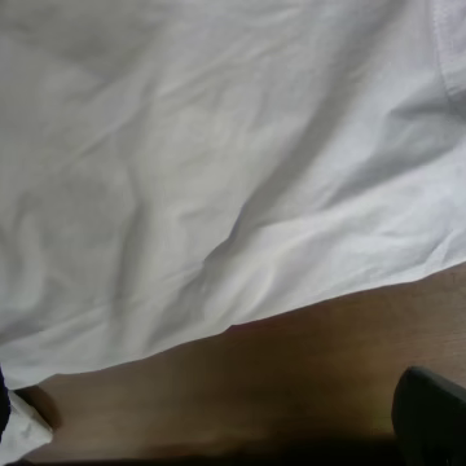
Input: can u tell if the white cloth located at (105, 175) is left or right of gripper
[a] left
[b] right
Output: [a]
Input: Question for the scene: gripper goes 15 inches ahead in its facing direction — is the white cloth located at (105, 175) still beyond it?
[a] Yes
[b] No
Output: [b]
